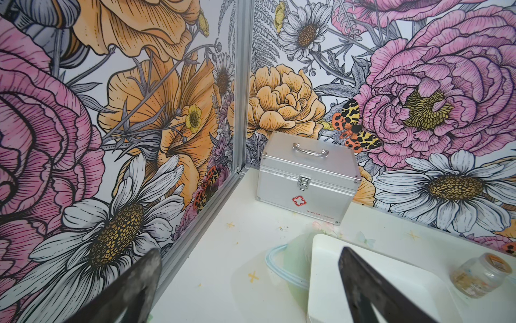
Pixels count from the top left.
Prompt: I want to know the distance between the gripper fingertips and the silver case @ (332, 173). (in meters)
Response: Around 0.405m to the silver case @ (332, 173).

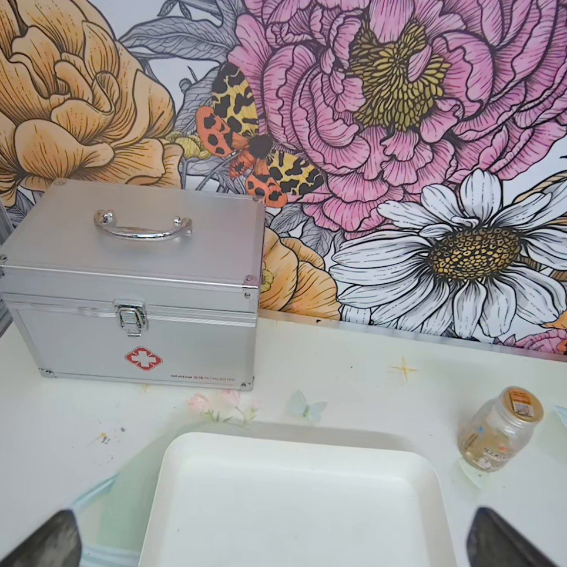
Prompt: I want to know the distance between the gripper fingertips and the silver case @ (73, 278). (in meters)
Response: Around 0.348m to the silver case @ (73, 278).

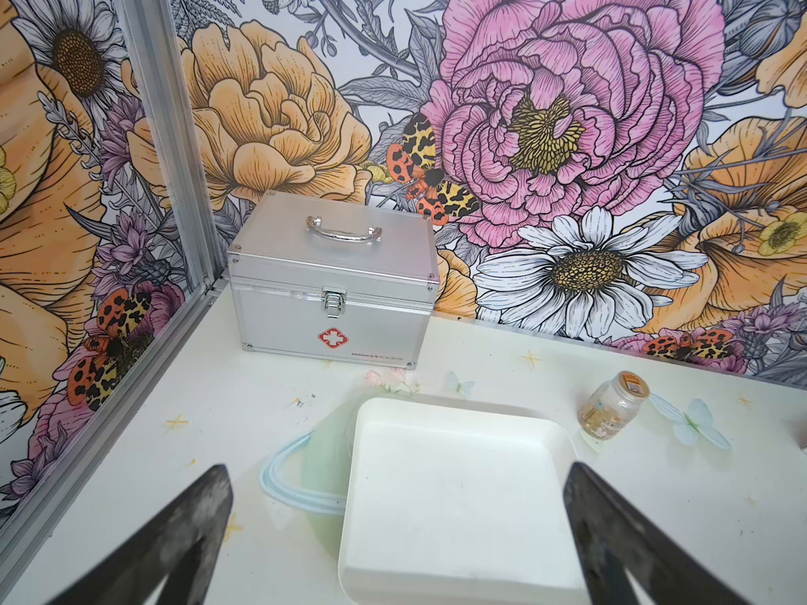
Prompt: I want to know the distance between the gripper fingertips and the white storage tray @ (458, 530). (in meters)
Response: Around 0.339m to the white storage tray @ (458, 530).

